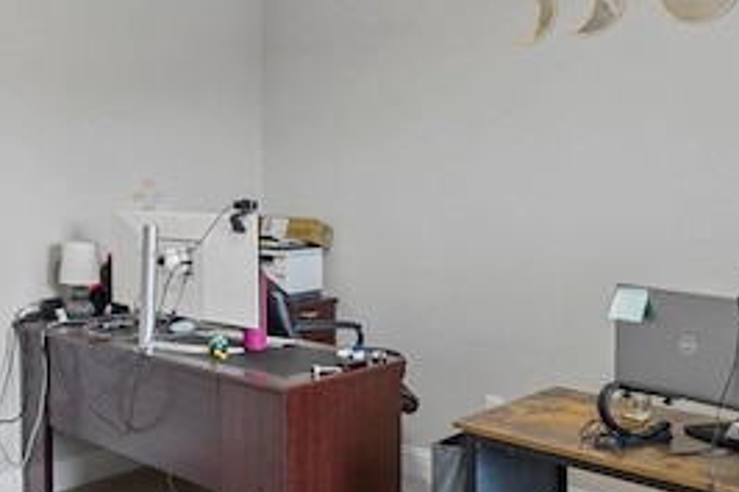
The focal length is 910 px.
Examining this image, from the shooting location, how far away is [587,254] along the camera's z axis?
355 centimetres

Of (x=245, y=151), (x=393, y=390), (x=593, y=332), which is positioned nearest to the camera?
(x=393, y=390)

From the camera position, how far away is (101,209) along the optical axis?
3915 millimetres

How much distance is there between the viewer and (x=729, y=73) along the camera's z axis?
10.5 feet

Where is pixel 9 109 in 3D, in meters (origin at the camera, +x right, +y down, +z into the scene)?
(-1.46, -0.55, 3.56)

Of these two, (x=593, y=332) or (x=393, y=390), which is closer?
(x=393, y=390)

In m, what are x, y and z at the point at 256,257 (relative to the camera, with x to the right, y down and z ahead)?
(-0.36, 0.03, 2.87)

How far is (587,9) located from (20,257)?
244 cm

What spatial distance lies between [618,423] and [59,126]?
2567 millimetres

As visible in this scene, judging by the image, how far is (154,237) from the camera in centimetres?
308

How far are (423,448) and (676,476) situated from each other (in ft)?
7.09

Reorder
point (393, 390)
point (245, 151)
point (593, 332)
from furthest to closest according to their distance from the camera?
point (245, 151), point (593, 332), point (393, 390)

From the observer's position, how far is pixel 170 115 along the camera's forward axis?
4186mm

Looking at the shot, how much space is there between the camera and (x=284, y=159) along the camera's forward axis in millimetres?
4554

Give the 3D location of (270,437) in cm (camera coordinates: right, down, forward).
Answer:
(-29, 55, 266)

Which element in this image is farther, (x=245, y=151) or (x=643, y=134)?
(x=245, y=151)

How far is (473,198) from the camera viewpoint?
3864 millimetres

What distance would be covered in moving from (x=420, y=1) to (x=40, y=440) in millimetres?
2440

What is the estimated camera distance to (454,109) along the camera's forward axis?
12.8 feet

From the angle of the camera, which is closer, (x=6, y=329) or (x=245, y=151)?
(x=6, y=329)

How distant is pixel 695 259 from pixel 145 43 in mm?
2481

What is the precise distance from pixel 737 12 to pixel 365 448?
6.26 ft

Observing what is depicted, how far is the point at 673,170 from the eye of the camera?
333cm
